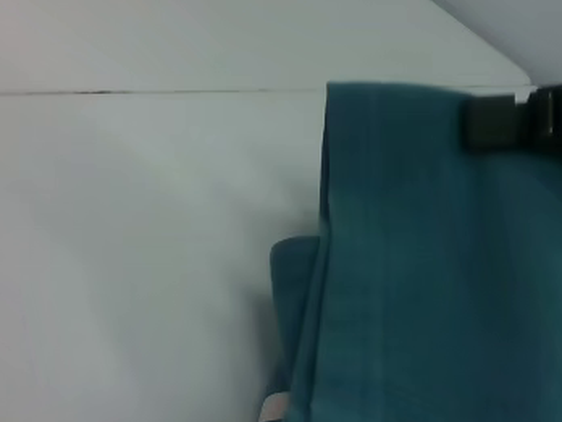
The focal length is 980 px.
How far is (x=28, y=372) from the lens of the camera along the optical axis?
0.277m

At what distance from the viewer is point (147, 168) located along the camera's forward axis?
40.1 cm

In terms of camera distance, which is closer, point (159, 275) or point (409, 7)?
point (159, 275)

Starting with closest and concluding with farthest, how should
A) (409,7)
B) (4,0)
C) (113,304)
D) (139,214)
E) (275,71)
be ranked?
(113,304) → (139,214) → (4,0) → (275,71) → (409,7)

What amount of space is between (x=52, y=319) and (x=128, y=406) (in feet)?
0.127

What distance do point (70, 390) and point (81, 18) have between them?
26.3 cm

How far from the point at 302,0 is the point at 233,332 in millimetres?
403

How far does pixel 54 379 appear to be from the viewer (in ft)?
0.915

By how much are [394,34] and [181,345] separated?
1.512ft

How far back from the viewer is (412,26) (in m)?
0.768

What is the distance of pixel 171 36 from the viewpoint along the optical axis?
529 mm

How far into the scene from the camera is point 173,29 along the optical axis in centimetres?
53.6

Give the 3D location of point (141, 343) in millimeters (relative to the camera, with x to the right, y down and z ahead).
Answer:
(-44, 42, 308)

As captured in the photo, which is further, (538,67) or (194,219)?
(538,67)

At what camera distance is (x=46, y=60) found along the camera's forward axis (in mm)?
439

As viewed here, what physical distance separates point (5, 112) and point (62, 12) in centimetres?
11.6

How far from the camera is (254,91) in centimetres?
52.2

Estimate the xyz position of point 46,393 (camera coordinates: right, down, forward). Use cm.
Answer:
(-6.5, 5.0, 27.3)

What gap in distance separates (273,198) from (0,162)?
0.393 ft

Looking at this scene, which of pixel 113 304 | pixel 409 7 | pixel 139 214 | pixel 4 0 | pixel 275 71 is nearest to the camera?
pixel 113 304

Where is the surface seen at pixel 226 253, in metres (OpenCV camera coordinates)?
(-0.021, 0.016, 0.375)

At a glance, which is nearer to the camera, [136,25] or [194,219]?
[194,219]

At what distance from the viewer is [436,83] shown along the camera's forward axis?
26.66 inches
